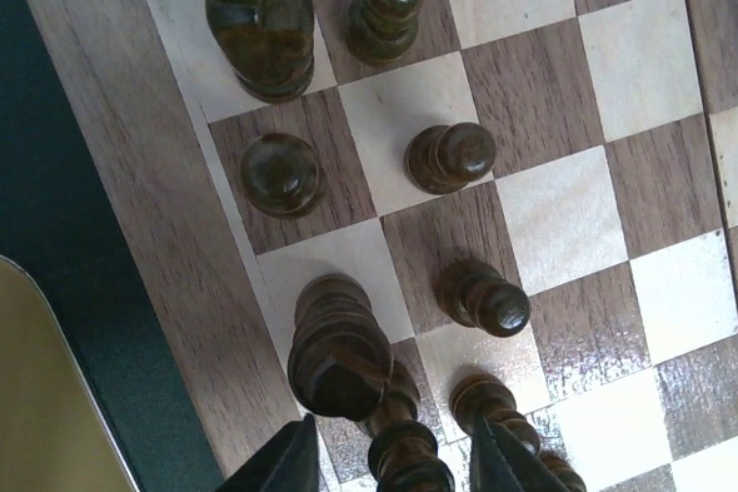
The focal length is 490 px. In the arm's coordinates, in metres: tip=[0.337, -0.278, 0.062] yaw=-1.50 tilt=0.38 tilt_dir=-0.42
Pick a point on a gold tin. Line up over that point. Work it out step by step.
Gold tin: pixel (41, 451)
Going straight down, the gripper lands at: (396, 448)
Error right in the picture ~ -0.076 m
Error up in the picture ~ -0.006 m
Picture right, in the arm's axes = (cos(yaw), sin(yaw)) = (cos(-1.50), sin(-1.50)) = (0.071, -0.997)
Picture up, in the arm's axes = (-sin(yaw), cos(yaw)) = (0.997, 0.071)
Move = error right * picture right + error up * picture up = -0.076 * (0.071, -0.997) + (-0.006) * (0.997, 0.071) = (-0.011, 0.075) m
Goal = tip + move = (0.337, -0.278) + (-0.011, 0.075) = (0.326, -0.203) m
Length of the move = sqrt((-0.011)**2 + 0.075**2) = 0.076 m
Lined up to begin with (within 0.02 m)? 0.076 >= 0.02, so no
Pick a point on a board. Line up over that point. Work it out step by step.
Board: pixel (130, 225)
Going straight down, the gripper lands at: (396, 448)
Error right in the picture ~ -0.055 m
Error up in the picture ~ 0.043 m
Picture right, in the arm's axes = (cos(yaw), sin(yaw)) = (cos(-1.50), sin(-1.50)) = (0.071, -0.997)
Picture up, in the arm's axes = (-sin(yaw), cos(yaw)) = (0.997, 0.071)
Move = error right * picture right + error up * picture up = -0.055 * (0.071, -0.997) + 0.043 * (0.997, 0.071) = (0.039, 0.058) m
Goal = tip + move = (0.337, -0.278) + (0.039, 0.058) = (0.376, -0.220) m
Length of the move = sqrt(0.039**2 + 0.058**2) = 0.070 m
Lined up to begin with (within 0.02 m)? 0.070 >= 0.02, so no
